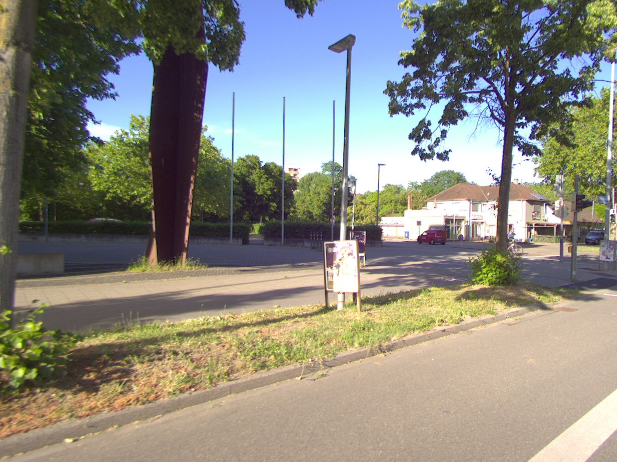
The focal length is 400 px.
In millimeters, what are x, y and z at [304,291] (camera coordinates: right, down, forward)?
(-79, 1316, 9114)

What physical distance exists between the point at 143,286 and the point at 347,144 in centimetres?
543

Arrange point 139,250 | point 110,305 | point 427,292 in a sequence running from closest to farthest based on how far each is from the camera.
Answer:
point 110,305 → point 427,292 → point 139,250

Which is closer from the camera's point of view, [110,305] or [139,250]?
[110,305]

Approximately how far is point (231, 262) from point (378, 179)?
763 inches

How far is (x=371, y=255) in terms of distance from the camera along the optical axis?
19965 mm

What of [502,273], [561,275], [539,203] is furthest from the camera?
[539,203]

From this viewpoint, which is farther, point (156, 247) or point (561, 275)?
point (561, 275)

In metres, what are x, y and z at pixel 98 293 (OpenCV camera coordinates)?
(-4.03, 1.17, 8.08)

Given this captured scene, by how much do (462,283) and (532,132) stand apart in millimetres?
4458

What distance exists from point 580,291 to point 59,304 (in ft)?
38.6

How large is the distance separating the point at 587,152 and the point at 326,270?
126 ft

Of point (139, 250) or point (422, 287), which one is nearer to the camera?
point (422, 287)

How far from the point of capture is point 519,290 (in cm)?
883

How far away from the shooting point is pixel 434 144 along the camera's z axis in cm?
1081

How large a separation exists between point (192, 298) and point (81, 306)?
1.84m

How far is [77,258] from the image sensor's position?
51.3 ft

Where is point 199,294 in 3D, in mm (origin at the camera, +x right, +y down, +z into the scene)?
(-2261, 1269, 8600)

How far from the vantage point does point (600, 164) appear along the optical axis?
3898 centimetres

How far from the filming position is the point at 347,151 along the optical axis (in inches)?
284

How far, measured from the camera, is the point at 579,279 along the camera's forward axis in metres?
12.6

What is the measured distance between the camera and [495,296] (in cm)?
821

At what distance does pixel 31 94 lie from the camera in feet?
13.0
